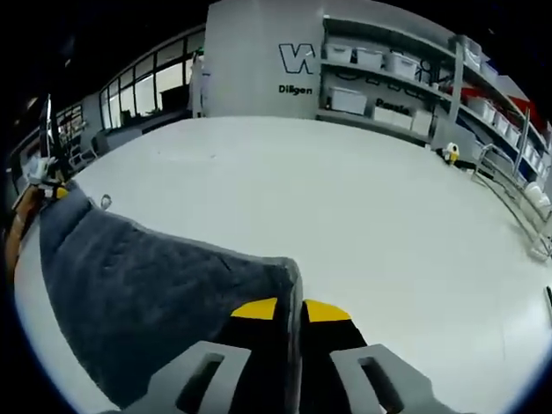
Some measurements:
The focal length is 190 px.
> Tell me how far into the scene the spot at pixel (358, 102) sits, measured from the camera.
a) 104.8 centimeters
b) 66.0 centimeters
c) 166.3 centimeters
c) 166.3 centimeters
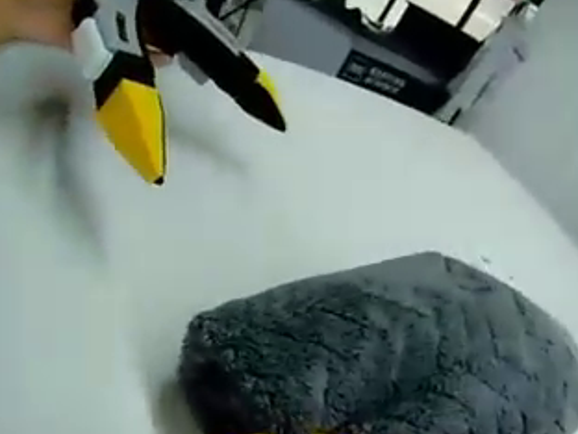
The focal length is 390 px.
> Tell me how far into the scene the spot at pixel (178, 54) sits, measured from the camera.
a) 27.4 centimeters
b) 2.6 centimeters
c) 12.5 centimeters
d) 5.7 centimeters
a) 27.4 centimeters
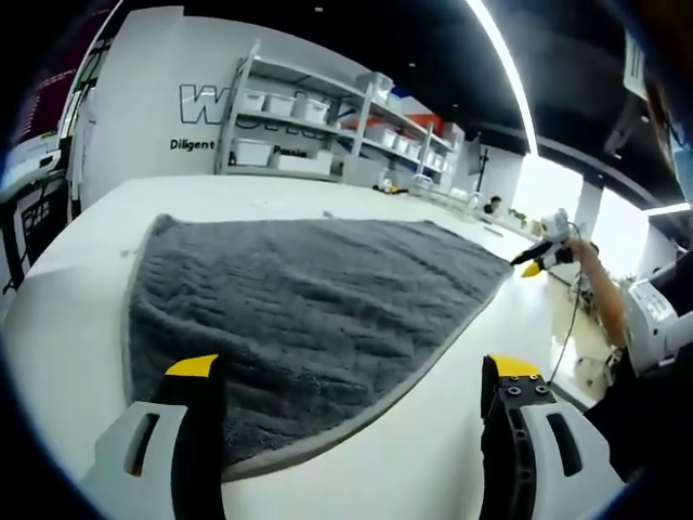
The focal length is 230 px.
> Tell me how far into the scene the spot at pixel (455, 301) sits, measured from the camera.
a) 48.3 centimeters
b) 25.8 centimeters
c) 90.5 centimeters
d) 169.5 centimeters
b) 25.8 centimeters
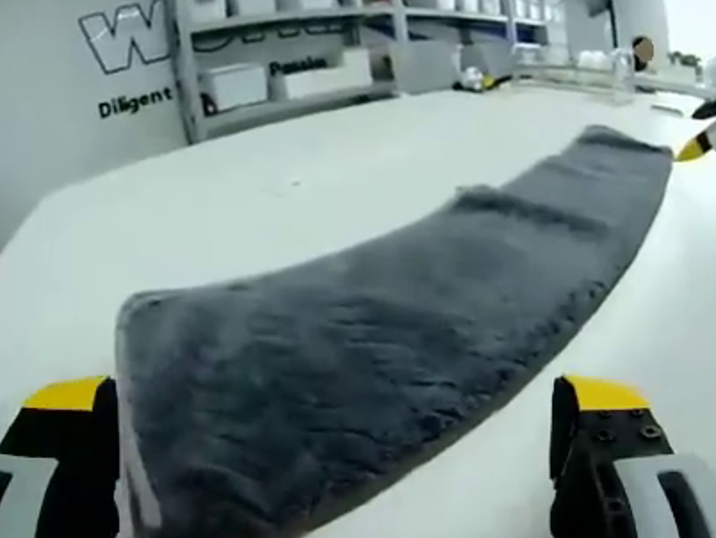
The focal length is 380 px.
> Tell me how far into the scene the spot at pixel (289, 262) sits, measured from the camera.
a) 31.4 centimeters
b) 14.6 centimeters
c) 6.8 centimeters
a) 31.4 centimeters
